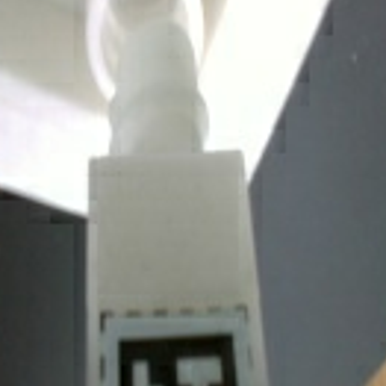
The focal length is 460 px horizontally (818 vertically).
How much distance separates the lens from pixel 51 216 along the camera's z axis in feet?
0.649

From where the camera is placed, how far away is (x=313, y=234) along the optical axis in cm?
22.6

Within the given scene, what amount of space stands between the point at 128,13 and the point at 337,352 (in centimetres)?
18.8

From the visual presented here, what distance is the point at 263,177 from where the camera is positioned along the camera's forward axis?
8.07 inches

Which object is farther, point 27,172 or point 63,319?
point 63,319

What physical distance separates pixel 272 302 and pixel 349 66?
0.085 m

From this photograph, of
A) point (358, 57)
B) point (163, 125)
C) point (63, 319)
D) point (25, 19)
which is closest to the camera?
point (163, 125)

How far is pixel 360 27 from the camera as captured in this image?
17.9 cm

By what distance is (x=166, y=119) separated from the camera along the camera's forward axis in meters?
0.091

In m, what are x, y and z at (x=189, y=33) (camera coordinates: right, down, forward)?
(-0.001, -0.025, 0.131)

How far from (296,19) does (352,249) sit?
11.8cm

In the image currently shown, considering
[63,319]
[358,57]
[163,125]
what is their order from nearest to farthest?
[163,125]
[358,57]
[63,319]

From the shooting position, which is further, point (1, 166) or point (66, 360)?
point (66, 360)

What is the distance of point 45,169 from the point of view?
147mm

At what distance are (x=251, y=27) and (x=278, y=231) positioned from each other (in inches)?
3.79

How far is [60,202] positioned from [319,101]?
0.104 metres

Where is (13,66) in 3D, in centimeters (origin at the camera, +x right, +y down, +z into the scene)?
(-5.1, -2.0, 13.0)

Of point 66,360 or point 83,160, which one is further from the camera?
point 66,360

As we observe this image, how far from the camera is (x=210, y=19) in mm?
138

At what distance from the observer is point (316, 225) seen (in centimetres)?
22.3

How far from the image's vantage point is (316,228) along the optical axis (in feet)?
0.735

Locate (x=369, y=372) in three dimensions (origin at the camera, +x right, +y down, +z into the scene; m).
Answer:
(0.105, 0.061, 0.287)

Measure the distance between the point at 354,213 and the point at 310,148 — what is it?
0.037m
